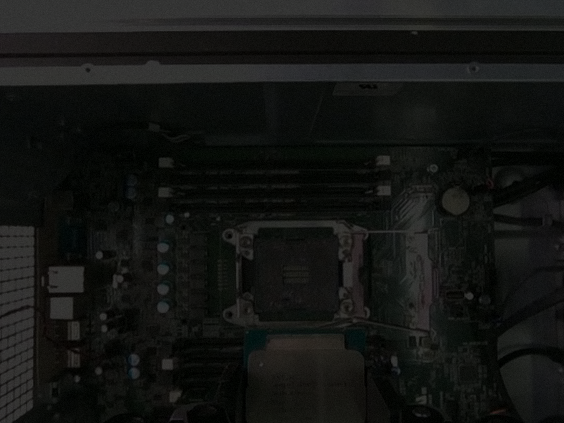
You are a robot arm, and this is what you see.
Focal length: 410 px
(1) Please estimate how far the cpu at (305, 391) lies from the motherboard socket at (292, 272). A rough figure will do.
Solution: 145 mm
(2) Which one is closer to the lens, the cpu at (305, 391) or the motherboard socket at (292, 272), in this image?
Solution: The cpu
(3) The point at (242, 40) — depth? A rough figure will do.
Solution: 146 mm
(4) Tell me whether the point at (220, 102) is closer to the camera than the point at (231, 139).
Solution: Yes
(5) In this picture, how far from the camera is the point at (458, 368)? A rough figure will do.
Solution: 290 mm
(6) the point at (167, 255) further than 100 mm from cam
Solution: Yes
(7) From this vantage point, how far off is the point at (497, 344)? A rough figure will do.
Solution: 305 mm
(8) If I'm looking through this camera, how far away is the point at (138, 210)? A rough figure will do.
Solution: 294 mm
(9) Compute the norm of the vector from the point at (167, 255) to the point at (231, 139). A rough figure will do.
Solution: 93 mm
